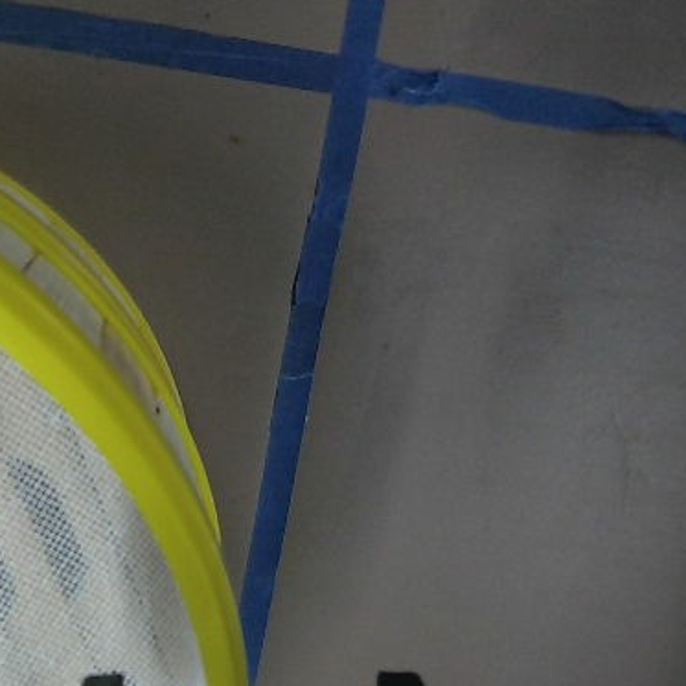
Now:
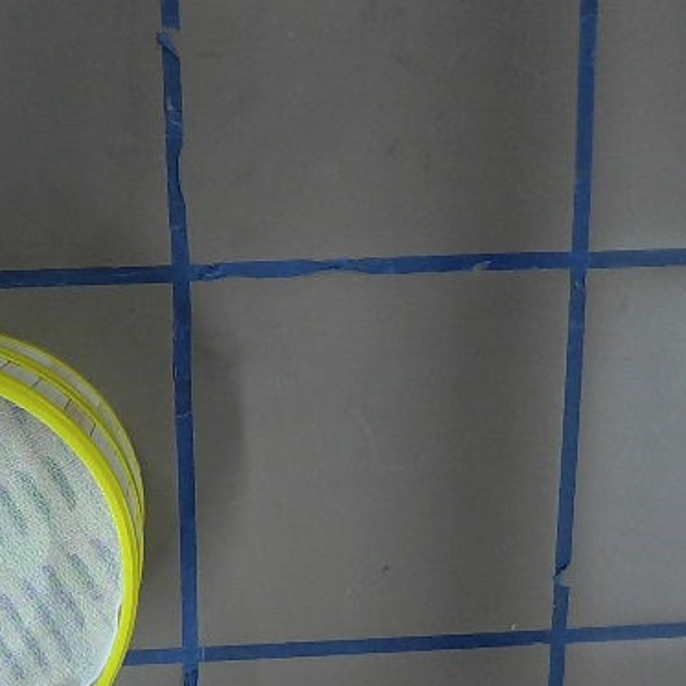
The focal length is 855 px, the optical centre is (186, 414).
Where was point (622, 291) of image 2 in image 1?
out of view
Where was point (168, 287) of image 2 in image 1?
[322, 102]
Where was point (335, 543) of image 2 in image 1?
[515, 650]
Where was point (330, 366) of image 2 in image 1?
[595, 327]
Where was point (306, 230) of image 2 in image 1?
[625, 37]
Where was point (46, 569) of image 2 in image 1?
out of view
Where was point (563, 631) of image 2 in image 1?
out of view
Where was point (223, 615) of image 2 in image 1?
out of view
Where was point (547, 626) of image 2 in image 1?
out of view
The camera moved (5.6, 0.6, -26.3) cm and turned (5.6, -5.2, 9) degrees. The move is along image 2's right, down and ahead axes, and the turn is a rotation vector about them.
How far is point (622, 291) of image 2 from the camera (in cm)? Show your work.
In image 1: out of view, so can't triangulate
Depth by eye: about 50.9 cm
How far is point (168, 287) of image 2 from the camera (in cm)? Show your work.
In image 1: (322, 102)
Lens distortion: small
Corrected for the turn = (322, 102) rotated by (-5.6, 5.2, -9) degrees = (353, 166)
Shift in x = 353 - 168 = 185 px
Pixels from centre = 353 - 186 = 167 px
Depth = (focal length * move right - pixels from centre * move ahead) / shift = (855 * 5.6 - 167 * (-26.3)) / 185 = (4788 - (-4392.1)) / 185 = 9180.1 / 185 = 49.6 cm
